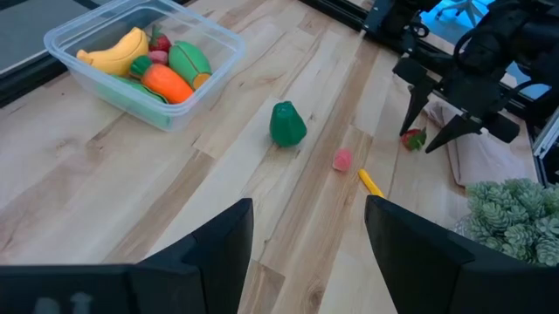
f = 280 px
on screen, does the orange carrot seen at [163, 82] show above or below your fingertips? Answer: Above
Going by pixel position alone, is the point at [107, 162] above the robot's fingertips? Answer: Yes
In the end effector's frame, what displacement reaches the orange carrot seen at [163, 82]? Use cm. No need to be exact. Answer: Left by 16 cm / up by 3 cm / forward by 26 cm
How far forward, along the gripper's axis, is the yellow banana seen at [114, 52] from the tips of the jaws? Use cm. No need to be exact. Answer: 27 cm
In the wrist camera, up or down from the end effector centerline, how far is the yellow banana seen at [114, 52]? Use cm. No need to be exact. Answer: Up by 6 cm
